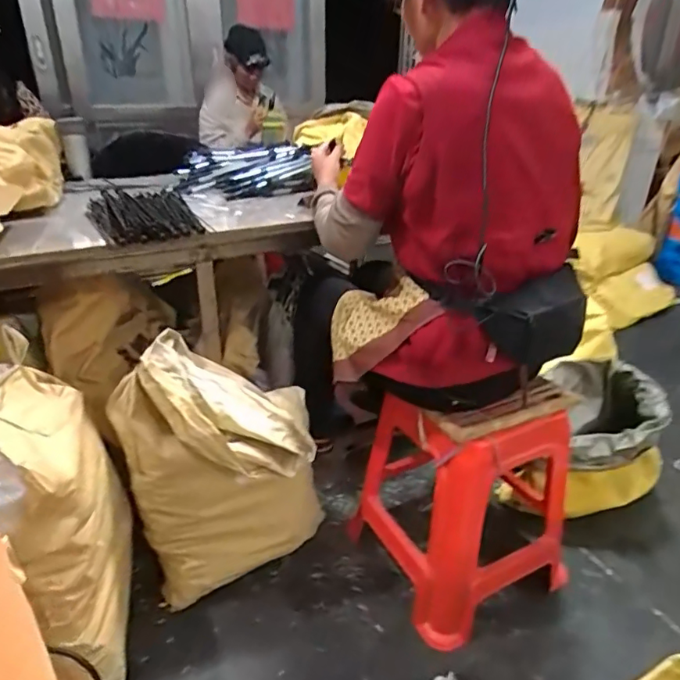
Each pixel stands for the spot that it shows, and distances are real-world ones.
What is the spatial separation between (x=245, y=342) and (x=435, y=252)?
641 mm

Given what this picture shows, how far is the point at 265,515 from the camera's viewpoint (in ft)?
3.86

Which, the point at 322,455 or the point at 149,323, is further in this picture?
the point at 322,455

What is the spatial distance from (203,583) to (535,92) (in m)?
1.16

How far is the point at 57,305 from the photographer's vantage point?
1109 mm

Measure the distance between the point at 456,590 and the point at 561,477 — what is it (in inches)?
12.71

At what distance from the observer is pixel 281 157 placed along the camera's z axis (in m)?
1.53

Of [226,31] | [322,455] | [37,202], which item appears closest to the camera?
[37,202]

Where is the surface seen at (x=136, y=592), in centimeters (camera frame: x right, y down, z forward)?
(-45.9, 57.0, 115.5)

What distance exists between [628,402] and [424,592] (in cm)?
77.7

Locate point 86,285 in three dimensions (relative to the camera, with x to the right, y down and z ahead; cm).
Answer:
(-55.2, -11.8, 111.6)

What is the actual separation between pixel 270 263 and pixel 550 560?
4.988 ft

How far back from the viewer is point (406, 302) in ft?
3.03

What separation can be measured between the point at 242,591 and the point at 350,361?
614mm

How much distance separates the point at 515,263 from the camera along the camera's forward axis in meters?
0.85

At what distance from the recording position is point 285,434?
1.02 m

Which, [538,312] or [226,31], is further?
[226,31]

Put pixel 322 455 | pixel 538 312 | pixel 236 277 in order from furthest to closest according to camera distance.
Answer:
pixel 236 277 > pixel 322 455 > pixel 538 312

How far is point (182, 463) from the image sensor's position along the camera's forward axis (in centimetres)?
101.8

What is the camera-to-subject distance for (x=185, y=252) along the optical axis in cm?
103.8

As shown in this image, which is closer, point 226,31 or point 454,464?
point 454,464

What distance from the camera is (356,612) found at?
1151 mm

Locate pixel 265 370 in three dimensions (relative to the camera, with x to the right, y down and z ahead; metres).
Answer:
(-0.230, 0.093, 1.577)
